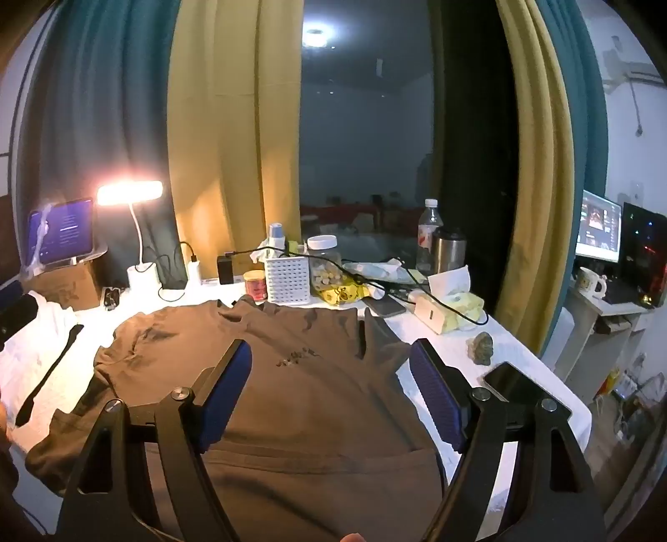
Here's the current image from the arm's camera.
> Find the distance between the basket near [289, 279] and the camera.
55 centimetres.
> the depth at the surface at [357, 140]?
78 centimetres.
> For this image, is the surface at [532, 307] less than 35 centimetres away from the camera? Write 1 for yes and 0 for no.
0
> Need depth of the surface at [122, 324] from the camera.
39 centimetres.
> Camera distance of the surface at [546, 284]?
55 centimetres.
